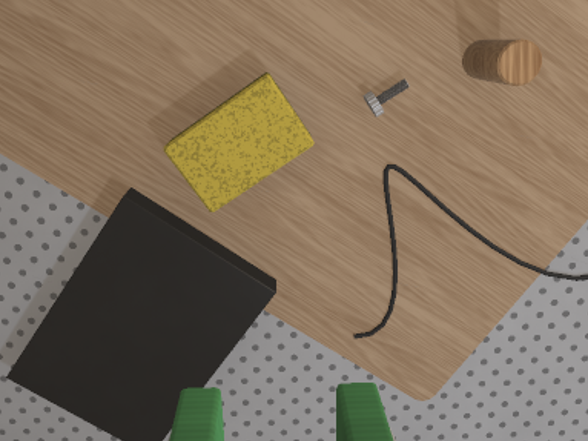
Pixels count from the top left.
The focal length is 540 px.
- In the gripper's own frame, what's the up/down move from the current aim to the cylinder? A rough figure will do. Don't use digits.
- up: three inches
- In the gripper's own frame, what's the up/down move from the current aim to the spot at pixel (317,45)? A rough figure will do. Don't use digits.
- up: three inches
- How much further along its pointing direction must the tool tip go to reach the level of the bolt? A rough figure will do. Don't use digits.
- twelve inches
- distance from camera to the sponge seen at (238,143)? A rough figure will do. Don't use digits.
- fifteen inches
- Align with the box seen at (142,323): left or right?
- left
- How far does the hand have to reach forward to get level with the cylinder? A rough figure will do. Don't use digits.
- ten inches
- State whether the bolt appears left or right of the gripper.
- right
